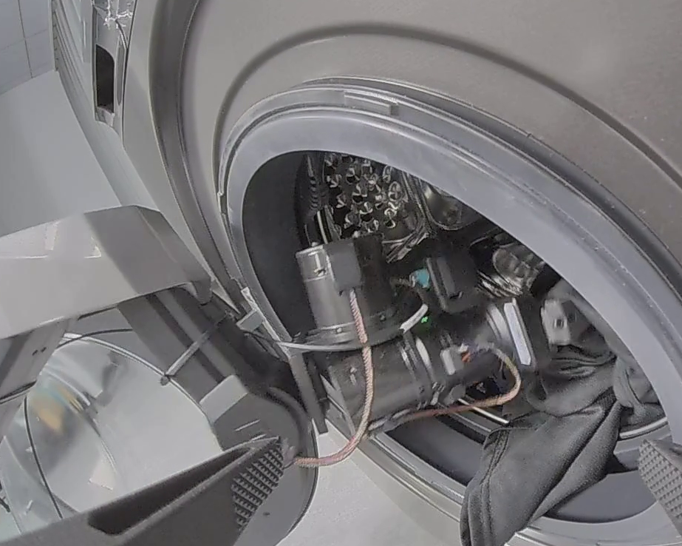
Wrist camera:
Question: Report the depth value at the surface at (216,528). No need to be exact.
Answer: 8 centimetres

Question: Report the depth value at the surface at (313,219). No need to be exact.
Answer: 29 centimetres

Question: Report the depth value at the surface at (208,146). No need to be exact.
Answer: 22 centimetres

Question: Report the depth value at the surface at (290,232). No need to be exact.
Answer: 29 centimetres

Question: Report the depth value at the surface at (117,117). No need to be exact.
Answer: 33 centimetres

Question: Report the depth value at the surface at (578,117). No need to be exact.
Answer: 6 centimetres

